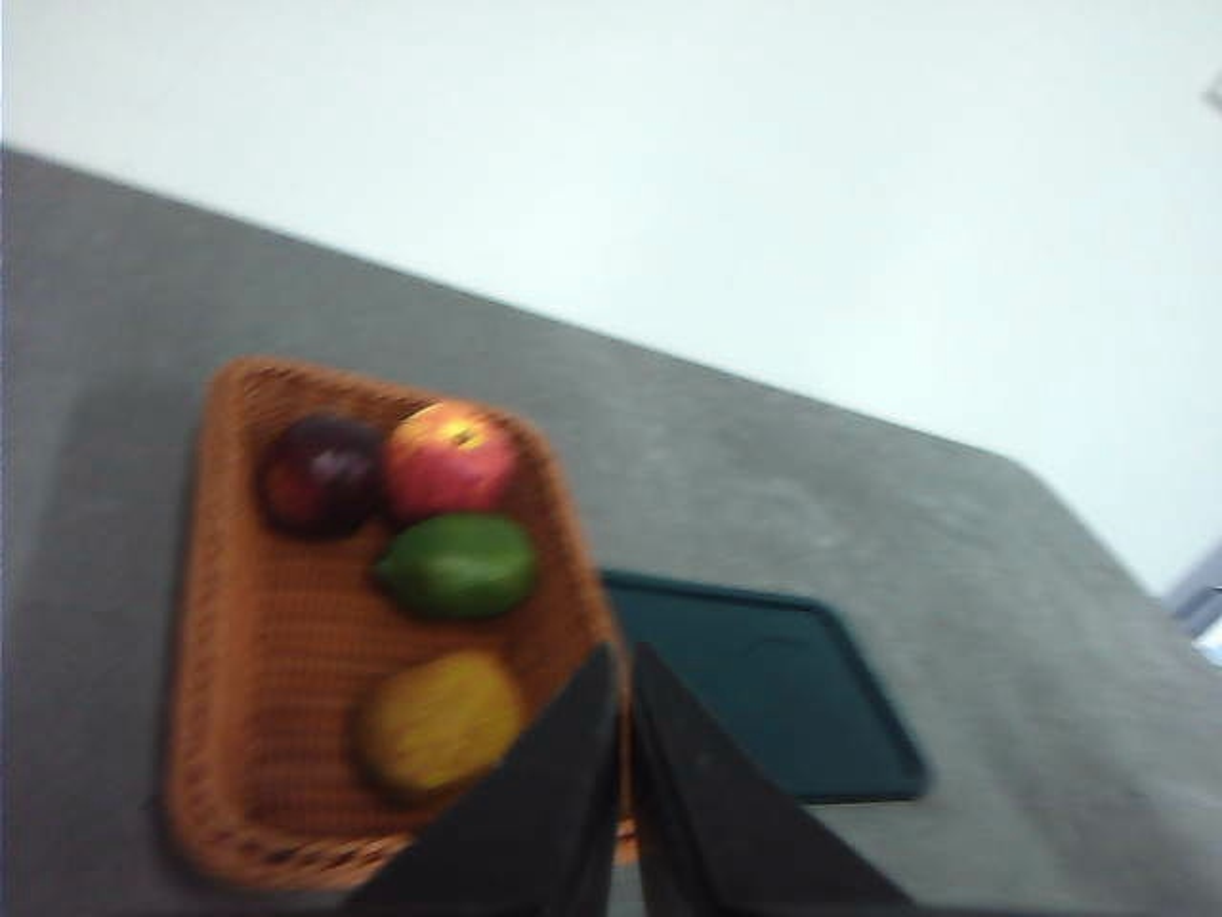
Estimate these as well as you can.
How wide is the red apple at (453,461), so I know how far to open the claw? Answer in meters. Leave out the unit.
0.073

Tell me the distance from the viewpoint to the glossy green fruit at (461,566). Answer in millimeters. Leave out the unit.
434

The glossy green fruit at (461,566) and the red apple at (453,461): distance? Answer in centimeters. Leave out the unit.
6.2

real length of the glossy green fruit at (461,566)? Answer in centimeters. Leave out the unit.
8.3

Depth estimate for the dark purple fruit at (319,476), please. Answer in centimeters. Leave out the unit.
43.3

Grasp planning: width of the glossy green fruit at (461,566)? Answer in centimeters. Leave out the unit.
5.3

